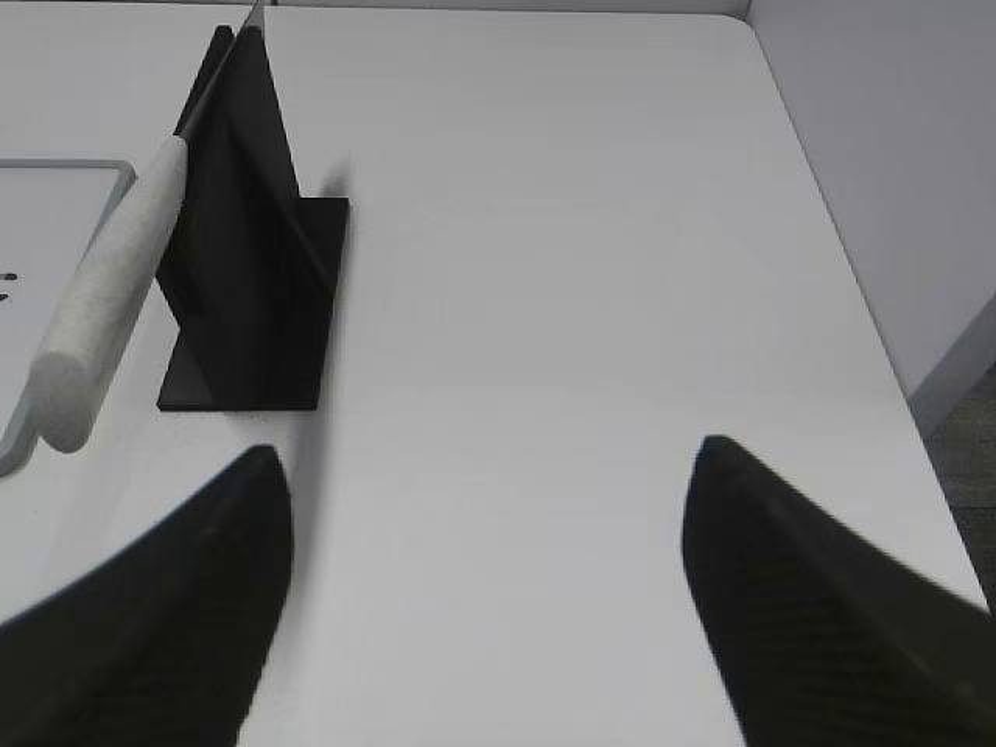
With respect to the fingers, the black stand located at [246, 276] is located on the left.
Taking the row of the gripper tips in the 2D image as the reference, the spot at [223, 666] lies below it.
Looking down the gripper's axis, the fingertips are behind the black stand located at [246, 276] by 24.0cm.
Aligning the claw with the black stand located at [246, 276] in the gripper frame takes 11.0cm to the left and 4.5cm down.
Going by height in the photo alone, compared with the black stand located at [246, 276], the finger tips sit lower.
